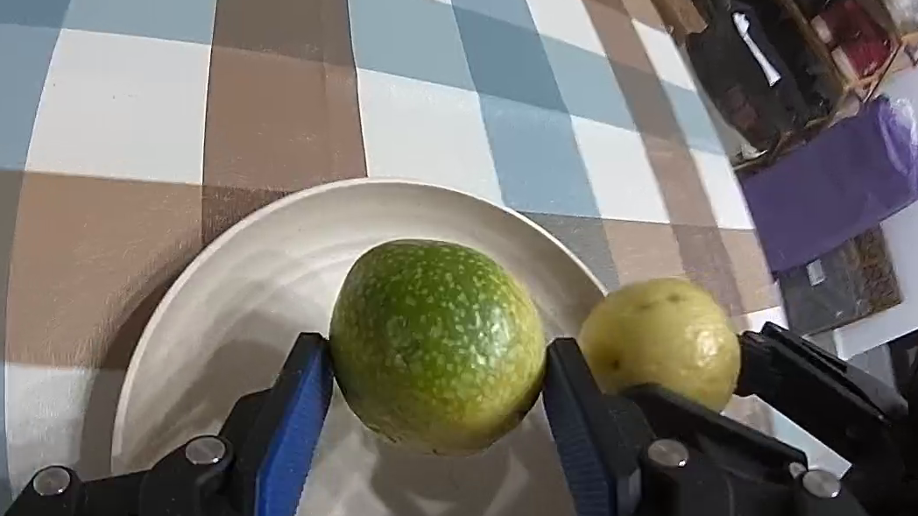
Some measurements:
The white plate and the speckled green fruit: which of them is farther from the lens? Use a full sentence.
Of the white plate and the speckled green fruit, the more distant from the viewpoint is the white plate.
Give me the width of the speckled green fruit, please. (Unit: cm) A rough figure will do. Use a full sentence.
A gripper closing on the speckled green fruit needs an opening of about 5 centimeters.
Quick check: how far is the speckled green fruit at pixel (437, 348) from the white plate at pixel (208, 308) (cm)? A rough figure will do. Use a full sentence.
The estimated distance from the white plate to the speckled green fruit is 8 centimeters.
